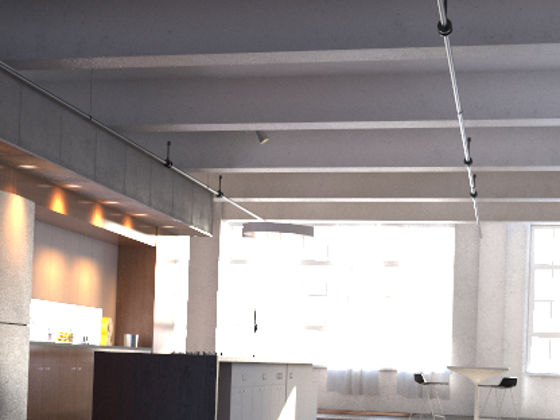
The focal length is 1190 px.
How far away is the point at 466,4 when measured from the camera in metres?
9.79

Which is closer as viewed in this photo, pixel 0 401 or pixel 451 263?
pixel 0 401

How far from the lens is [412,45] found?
9.82 m

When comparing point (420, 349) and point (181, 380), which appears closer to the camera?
point (181, 380)

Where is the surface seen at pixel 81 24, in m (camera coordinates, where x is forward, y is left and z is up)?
(10.37, 1.71, 1.58)

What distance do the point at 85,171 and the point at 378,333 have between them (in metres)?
12.6

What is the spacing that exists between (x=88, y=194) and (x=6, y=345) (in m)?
2.66

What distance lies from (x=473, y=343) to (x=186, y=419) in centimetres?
1393

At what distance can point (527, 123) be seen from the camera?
12.7 metres

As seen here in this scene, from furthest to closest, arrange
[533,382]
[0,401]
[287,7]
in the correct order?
[533,382] > [0,401] > [287,7]

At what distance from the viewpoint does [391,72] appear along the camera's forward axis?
1272 centimetres

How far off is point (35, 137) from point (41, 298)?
10.9 ft

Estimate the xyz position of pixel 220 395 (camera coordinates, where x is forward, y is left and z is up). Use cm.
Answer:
(1143, 58, -179)

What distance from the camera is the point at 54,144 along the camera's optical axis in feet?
36.9

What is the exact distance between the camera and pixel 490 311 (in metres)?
23.4

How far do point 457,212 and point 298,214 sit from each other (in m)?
2.78

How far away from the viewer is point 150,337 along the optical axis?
53.0ft

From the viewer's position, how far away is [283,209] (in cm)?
2167

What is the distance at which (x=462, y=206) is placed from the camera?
2111 centimetres

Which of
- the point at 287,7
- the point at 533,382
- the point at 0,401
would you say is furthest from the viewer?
the point at 533,382

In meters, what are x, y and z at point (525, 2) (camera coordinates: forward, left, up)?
(9.70, -1.89, 1.60)

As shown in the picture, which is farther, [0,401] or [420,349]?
[420,349]

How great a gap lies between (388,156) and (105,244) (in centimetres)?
388
